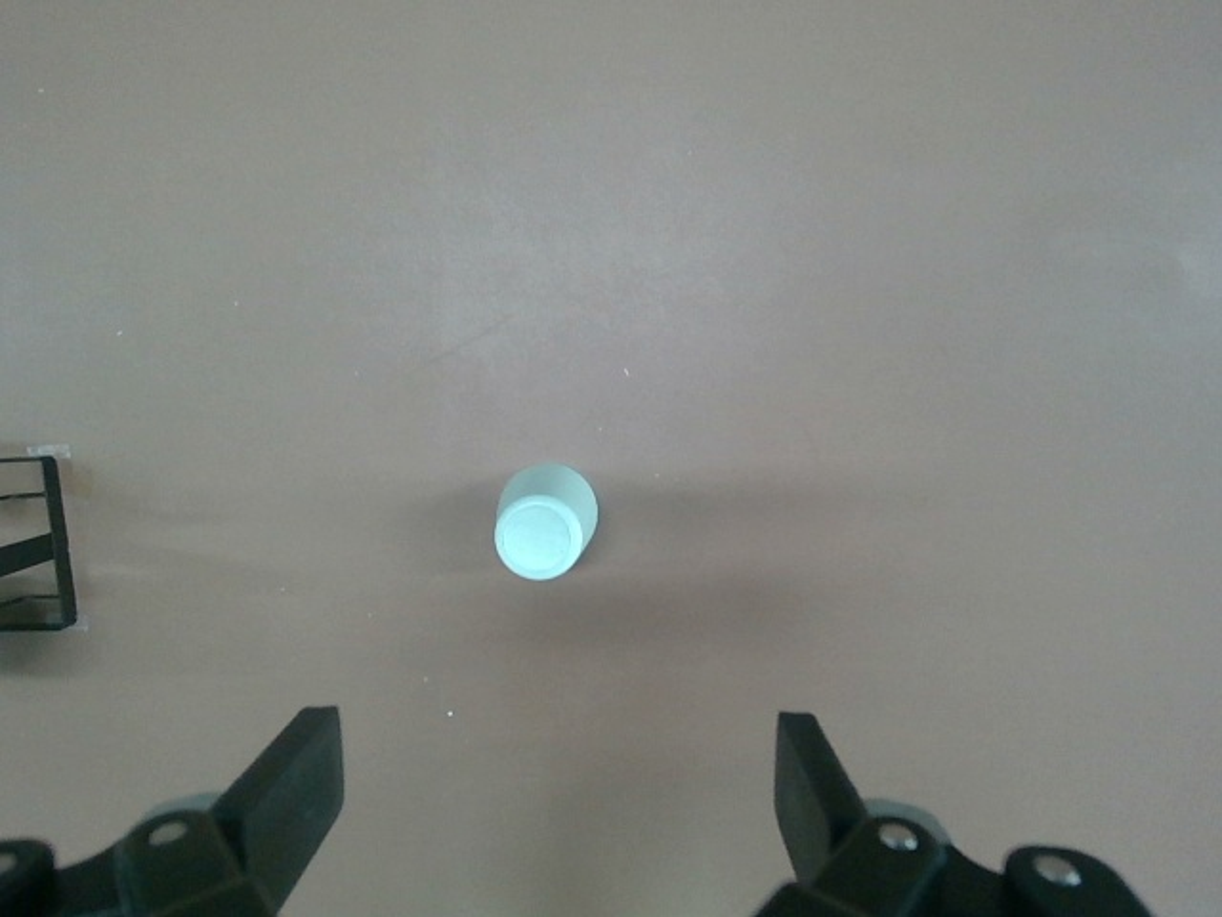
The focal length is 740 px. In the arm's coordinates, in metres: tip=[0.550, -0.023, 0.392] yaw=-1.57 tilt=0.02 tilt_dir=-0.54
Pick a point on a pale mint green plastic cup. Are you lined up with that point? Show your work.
Pale mint green plastic cup: at (548, 507)
Where the gripper would land: (592, 489)
Offset right in the picture ≈ -0.026 m
Offset up in the picture ≈ 0.000 m
Picture right, in the arm's axes = (cos(yaw), sin(yaw)) = (cos(-1.57), sin(-1.57)) = (0.001, -1.000)
Picture up, in the arm's axes = (-sin(yaw), cos(yaw)) = (1.000, 0.001)
Move = offset right · picture right + offset up · picture up = -0.026 · (0.001, -1.000) + 0.000 · (1.000, 0.001) = (0.000, 0.026) m
Target = tip + move = (0.550, -0.023) + (0.000, 0.026) = (0.550, 0.003) m
Distance to move = √(0.000² + 0.026²) = 0.026 m
Lined up (within 0.02 m)? 0.026 ≥ 0.02, so no
